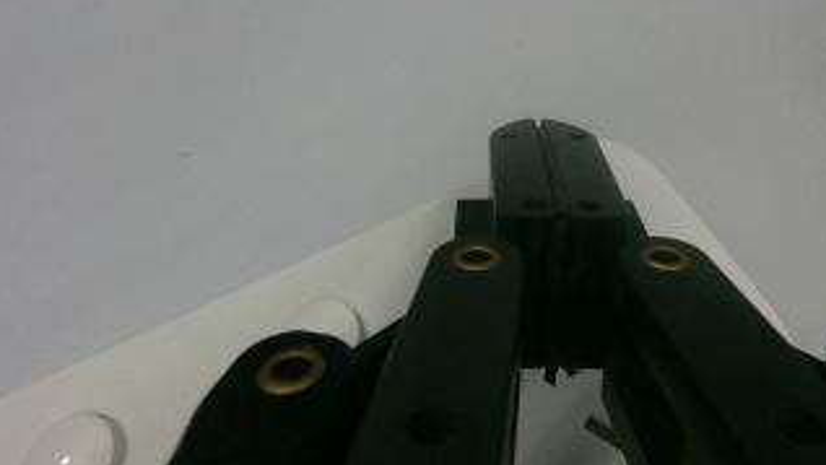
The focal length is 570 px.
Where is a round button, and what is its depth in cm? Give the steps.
Position in the image: (325, 315)
Edge pixels: (295, 310), (361, 326)
Span in pixels = sqrt((361 - 295)**2 + (326 - 310)**2) = 68 px
True span ~ 1.3 cm
Distance = focal length * true span / span in pixels = 570 * 1.3 / 68 = 10.9 cm
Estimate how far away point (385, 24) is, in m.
0.183
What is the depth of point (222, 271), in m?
0.140
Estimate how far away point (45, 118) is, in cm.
16.7
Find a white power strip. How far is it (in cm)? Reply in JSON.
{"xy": [79, 435], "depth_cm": 9.2}
